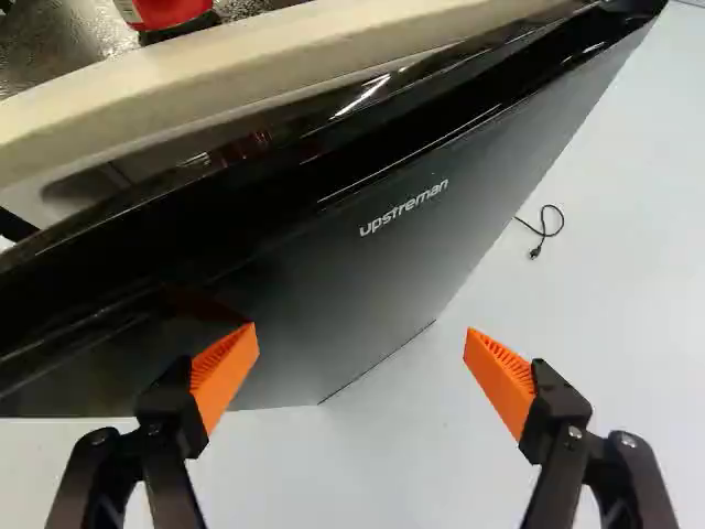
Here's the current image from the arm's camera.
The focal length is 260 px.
Find the distance between pixel x=120, y=492 and pixel x=655, y=332.
(a) 1324 mm (b) 724 mm (c) 2423 mm
Answer: a
What's the depth to pixel x=448, y=320?
(a) 1789 mm (b) 909 mm (c) 3524 mm (d) 6941 mm
Answer: b
Given pixel x=212, y=51 and pixel x=651, y=155, return the one farther from the camera.
(a) pixel x=212, y=51 (b) pixel x=651, y=155
Answer: b
Depth estimate for pixel x=655, y=332, please.
(a) 1334 mm (b) 862 mm
Answer: b
Please compare pixel x=120, y=492 and pixel x=639, y=185 and say which is nearer to the camera.
(a) pixel x=120, y=492 (b) pixel x=639, y=185
Answer: a
Along the viewing direction, how far away is pixel x=112, y=455?
(a) 179 mm (b) 335 mm (c) 96 mm
Answer: c
Measure the straight-line distance from pixel x=212, y=51 to pixel x=639, y=185.
(a) 3592 mm (b) 2419 mm (c) 1628 mm
Answer: c
